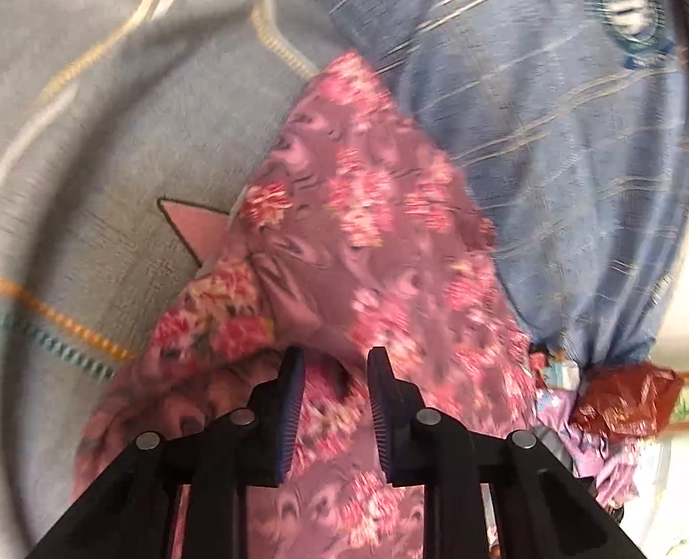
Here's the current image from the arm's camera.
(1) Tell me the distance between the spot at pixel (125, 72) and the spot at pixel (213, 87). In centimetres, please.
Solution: 4.6 centimetres
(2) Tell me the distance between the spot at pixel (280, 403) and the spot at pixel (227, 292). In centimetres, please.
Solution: 4.7 centimetres
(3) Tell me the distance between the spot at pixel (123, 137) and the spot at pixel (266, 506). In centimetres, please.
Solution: 16.7 centimetres
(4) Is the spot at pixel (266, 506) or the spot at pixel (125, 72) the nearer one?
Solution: The spot at pixel (125, 72)
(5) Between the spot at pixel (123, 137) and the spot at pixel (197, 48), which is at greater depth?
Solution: The spot at pixel (197, 48)
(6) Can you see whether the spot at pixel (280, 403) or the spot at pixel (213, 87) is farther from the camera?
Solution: The spot at pixel (213, 87)
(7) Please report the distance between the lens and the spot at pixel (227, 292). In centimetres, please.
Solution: 11.0 centimetres
